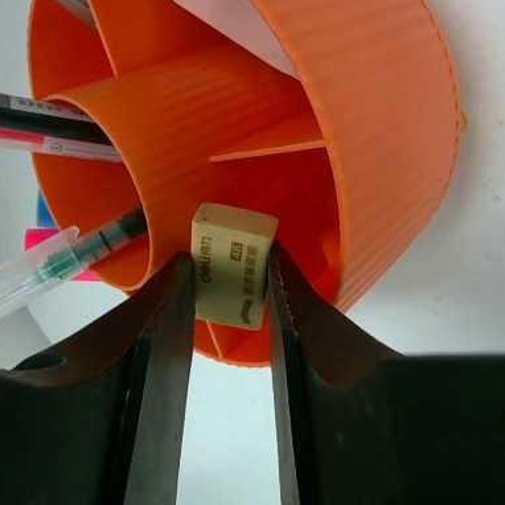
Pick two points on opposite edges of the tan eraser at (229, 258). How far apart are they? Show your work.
Physical span ~ 3.4 cm
Opposite edges: (220, 324), (236, 208)
Span in the image = sqrt((236 - 220)**2 + (324 - 208)**2) = 117 px
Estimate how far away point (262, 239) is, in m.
0.132
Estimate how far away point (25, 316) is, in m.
0.689
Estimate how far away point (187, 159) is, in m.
0.141
